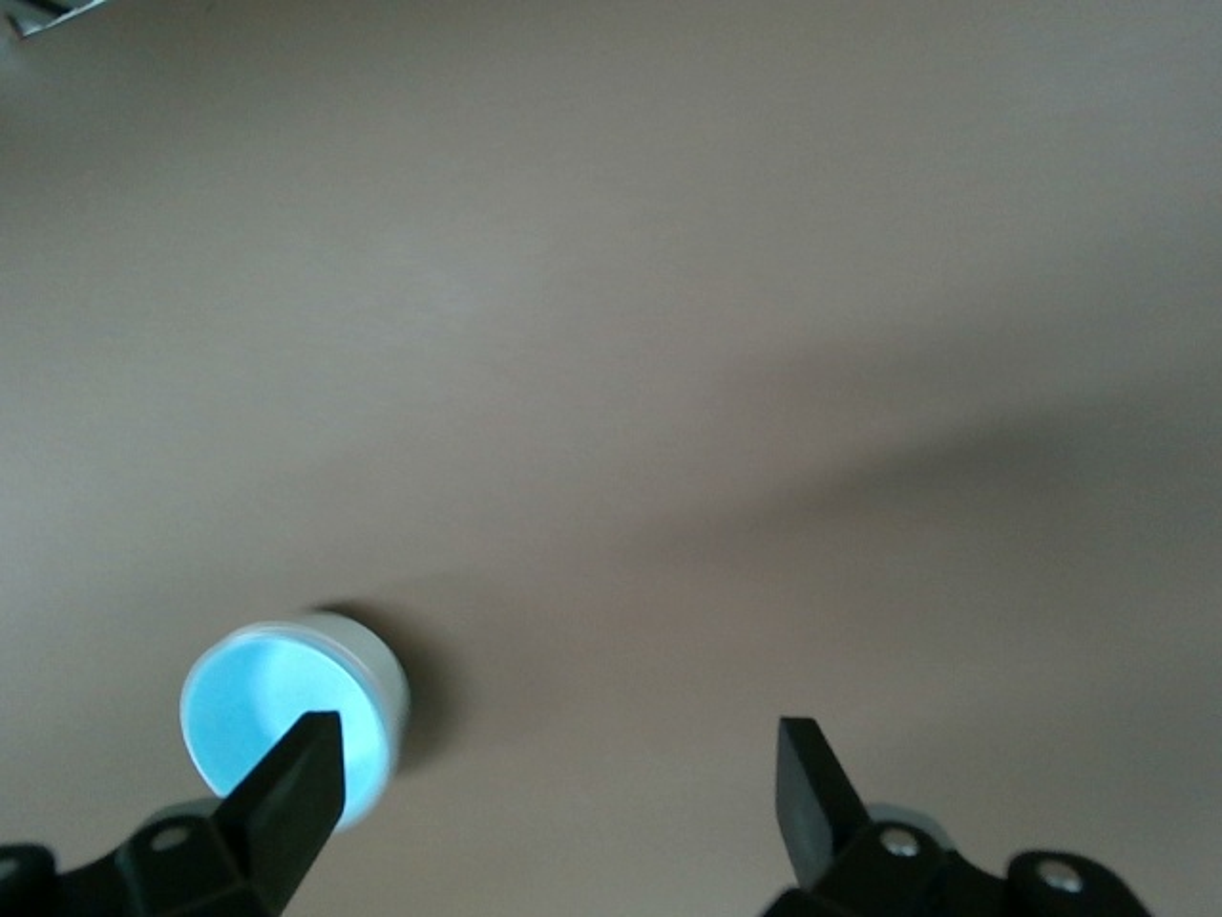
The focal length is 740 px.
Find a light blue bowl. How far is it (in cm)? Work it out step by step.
Pixel: (281, 669)
Endpoints: (188, 680), (399, 739)
Apparent size = √((399 − 188)² + (739 − 680)²) = 219 px
True size ≈ 12.5 cm
Distance = focal length × true size ÷ apparent size = 740 × 12.5 ÷ 219 = 42.2 cm
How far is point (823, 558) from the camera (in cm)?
40.5
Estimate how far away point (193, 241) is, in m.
0.414
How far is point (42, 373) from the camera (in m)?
0.443
